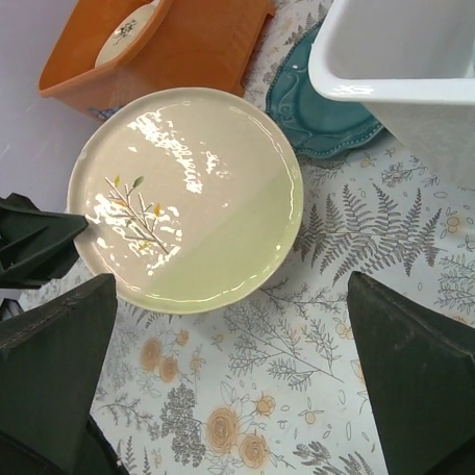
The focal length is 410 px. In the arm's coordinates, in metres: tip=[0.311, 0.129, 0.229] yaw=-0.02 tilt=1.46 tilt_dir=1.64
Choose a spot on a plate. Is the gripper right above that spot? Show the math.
Plate: at (185, 185)
Spot straight below the gripper: (426, 379)
Offset right in the picture ≈ -0.132 m
Offset up in the picture ≈ 0.165 m
Picture right, in the arm's axes = (cos(yaw), sin(yaw)) = (cos(-0.02), sin(-0.02)) = (1.000, -0.020)
Picture up, in the arm's axes = (-sin(yaw), cos(yaw)) = (0.020, 1.000)
Move = offset right × picture right + offset up × picture up = -0.132 × (1.000, -0.020) + 0.165 × (0.020, 1.000) = (-0.129, 0.168) m
Goal = tip + move = (0.311, 0.129) + (-0.129, 0.168) = (0.182, 0.297) m
Length of the move = √((-0.129)² + 0.168²) = 0.212 m
Lined up (within 0.02 m)? 0.212 ≥ 0.02, so no
